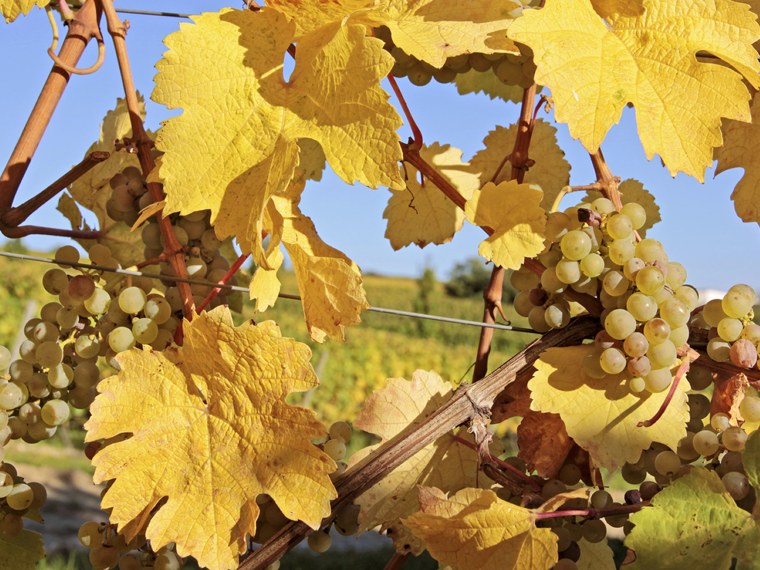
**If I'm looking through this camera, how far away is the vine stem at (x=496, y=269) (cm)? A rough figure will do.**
47 cm

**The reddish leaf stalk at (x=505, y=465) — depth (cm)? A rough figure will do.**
43 cm

